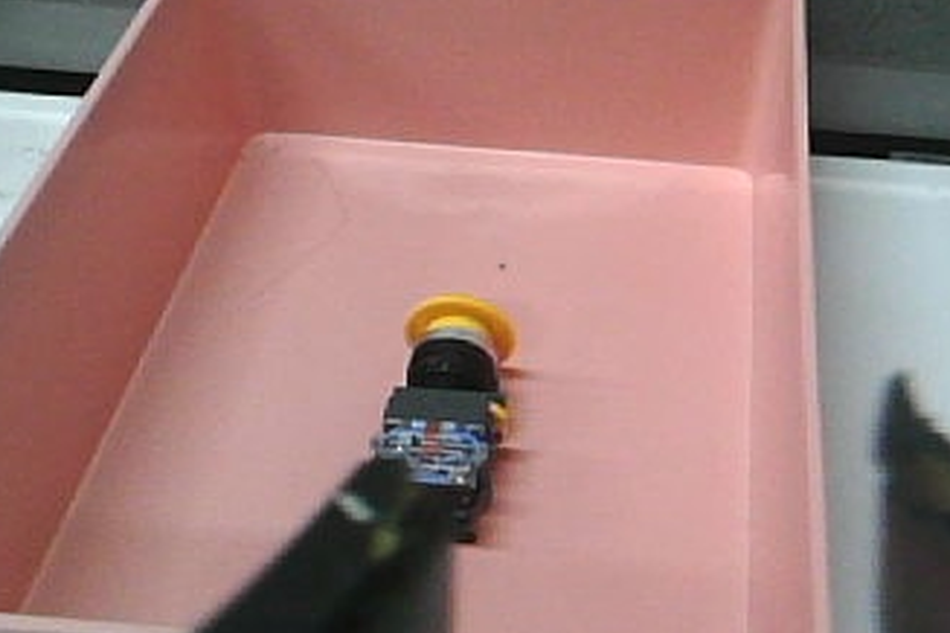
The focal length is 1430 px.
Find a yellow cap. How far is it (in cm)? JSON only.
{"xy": [445, 312], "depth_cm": 48.6}
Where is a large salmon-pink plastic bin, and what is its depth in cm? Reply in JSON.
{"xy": [341, 123], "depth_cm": 60.6}
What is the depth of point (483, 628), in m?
0.430
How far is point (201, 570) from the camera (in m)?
0.442
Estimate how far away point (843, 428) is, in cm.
50.3
